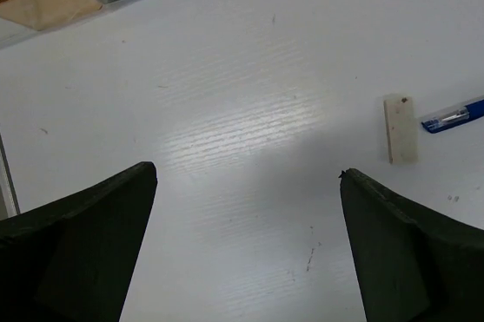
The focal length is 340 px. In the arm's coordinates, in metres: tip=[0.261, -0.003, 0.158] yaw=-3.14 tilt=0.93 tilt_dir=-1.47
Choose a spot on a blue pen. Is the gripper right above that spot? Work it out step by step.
Blue pen: pixel (474, 110)
Spot straight below the gripper: (276, 162)
Gap right in the image ~ 0.161 m
Gap up in the image ~ 0.044 m
Image right, in the arm's axes = (cos(yaw), sin(yaw)) = (cos(-3.14), sin(-3.14)) = (-1.000, -0.002)
Image up, in the arm's axes = (-sin(yaw), cos(yaw)) = (0.002, -1.000)
Move = gap right * image right + gap up * image up = 0.161 * (-1.000, -0.002) + 0.044 * (0.002, -1.000) = (-0.161, -0.044) m
New position = tip + move = (0.261, -0.003) + (-0.161, -0.044) = (0.100, -0.047) m
Distance to move = sqrt((-0.161)**2 + (-0.044)**2) = 0.167 m
Lined up (within 0.02 m)? 0.167 >= 0.02, so no
